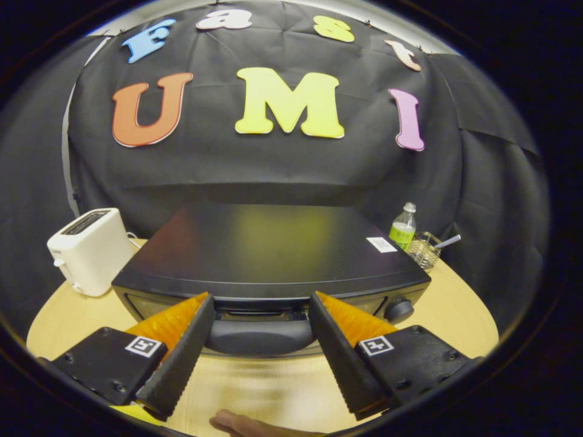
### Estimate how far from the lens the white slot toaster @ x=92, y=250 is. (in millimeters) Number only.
237

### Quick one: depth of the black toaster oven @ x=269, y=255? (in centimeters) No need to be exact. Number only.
19

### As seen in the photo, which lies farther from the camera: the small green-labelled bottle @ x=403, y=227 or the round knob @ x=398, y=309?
small green-labelled bottle

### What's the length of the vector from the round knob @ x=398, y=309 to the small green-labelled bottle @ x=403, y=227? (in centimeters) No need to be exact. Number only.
27

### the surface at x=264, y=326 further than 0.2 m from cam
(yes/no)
No

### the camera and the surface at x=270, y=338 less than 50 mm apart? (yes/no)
No

